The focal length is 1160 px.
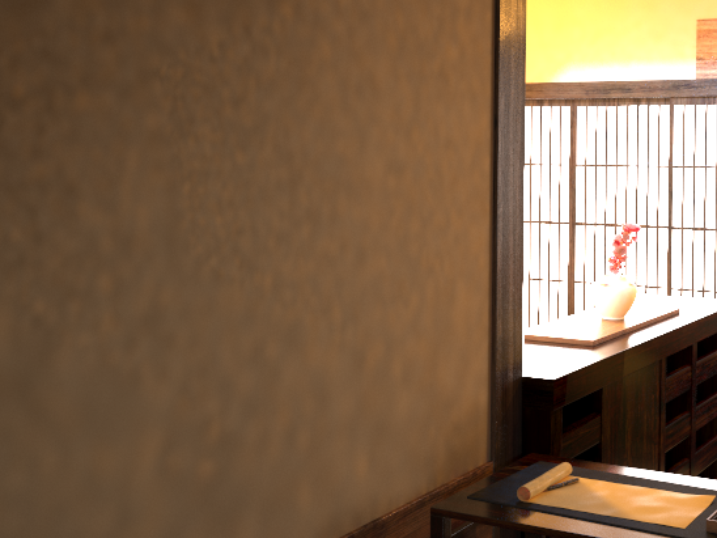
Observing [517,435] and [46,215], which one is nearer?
[46,215]

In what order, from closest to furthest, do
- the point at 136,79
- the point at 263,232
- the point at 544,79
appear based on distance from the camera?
the point at 136,79, the point at 263,232, the point at 544,79

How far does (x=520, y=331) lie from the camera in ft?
11.4

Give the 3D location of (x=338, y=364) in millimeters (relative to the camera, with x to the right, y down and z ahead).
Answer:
(-45, 217, 2694)

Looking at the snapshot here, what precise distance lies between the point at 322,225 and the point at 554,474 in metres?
0.97

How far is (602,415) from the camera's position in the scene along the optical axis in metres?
3.86

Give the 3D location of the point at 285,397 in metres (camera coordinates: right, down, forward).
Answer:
(-0.15, 0.27, 2.53)

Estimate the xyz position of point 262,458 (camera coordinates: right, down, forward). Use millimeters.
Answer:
(-198, 393, 2477)

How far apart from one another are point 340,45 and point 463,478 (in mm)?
1287

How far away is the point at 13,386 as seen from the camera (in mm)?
1913

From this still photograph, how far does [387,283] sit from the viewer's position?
2.86 metres

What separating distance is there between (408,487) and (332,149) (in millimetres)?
928

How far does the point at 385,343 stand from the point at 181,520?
30.3 inches

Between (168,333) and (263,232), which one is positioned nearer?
(168,333)

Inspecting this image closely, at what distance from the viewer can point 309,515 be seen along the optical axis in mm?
2634

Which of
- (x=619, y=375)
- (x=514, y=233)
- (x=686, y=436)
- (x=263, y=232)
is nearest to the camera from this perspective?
(x=263, y=232)

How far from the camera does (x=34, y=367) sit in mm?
1946

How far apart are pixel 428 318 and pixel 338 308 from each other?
427 mm

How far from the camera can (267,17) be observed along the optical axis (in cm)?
239

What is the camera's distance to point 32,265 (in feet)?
6.31

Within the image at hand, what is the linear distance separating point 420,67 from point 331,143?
446mm

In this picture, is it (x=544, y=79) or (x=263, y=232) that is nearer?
(x=263, y=232)

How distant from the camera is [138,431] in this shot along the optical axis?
2.16 m
